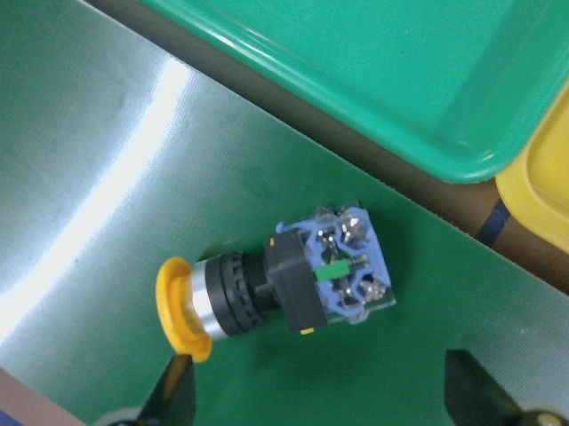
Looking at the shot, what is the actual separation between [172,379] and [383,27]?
0.627 ft

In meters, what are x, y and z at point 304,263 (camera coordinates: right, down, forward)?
(0.006, 0.016, 0.132)

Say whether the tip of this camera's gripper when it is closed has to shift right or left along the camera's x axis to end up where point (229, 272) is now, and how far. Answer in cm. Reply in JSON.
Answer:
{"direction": "left", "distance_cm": 3.1}

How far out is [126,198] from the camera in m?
0.166

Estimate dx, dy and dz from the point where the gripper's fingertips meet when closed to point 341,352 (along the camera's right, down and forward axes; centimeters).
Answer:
(1.0, -0.2, 0.3)

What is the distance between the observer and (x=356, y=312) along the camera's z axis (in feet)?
0.434

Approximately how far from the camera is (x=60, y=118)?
16.6 cm

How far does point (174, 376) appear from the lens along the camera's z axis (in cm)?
12.9

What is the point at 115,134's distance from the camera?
16.4cm

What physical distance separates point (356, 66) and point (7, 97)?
6.31 inches

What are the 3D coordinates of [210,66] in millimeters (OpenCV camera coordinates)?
(-42, -81, 227)

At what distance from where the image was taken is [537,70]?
0.190 metres

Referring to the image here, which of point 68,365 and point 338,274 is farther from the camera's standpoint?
point 68,365

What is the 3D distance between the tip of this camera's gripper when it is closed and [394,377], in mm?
32

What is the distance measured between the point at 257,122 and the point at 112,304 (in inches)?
3.75

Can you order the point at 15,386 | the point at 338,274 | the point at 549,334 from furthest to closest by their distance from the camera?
1. the point at 15,386
2. the point at 549,334
3. the point at 338,274

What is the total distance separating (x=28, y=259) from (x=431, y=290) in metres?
0.164

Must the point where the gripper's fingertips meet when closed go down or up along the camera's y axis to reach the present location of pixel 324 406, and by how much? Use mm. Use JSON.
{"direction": "down", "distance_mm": 20}

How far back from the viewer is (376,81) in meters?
0.216

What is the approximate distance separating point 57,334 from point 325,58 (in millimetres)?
182

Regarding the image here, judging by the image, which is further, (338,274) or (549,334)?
(549,334)

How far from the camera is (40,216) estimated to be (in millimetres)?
170

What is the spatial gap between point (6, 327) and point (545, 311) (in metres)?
0.217

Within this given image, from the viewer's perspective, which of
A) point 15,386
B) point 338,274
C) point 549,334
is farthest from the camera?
point 15,386

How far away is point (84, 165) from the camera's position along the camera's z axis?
0.546ft

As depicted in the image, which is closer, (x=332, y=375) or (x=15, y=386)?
(x=332, y=375)

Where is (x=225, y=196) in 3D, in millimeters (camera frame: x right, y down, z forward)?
(-24, -6, 162)
